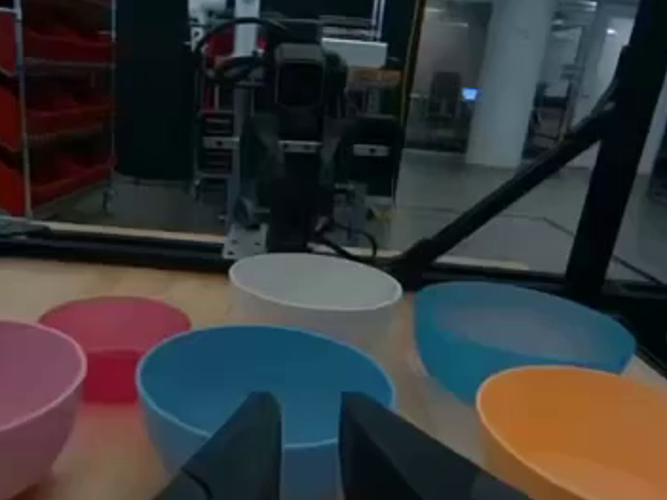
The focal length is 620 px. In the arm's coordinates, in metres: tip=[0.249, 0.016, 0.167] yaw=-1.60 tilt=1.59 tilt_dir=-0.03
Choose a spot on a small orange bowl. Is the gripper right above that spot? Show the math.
Small orange bowl: pixel (628, 457)
Where the gripper would land: below the picture
Offset right in the picture: about 0.243 m
Offset up in the picture: about 0.248 m
Picture right, in the arm's axes = (cos(yaw), sin(yaw)) = (cos(-1.60), sin(-1.60)) = (-0.029, -1.000)
Picture up, in the arm's axes = (-sin(yaw), cos(yaw)) = (1.000, -0.029)
Move = offset right * picture right + offset up * picture up = 0.243 * (-0.029, -1.000) + 0.248 * (1.000, -0.029) = (0.241, -0.250) m
New position = tip + move = (0.249, 0.016) + (0.241, -0.250) = (0.490, -0.234) m
Distance to move = sqrt(0.241^2 + (-0.250)^2) = 0.347 m
Lined up (within 0.02 m)? 0.347 >= 0.02, so no
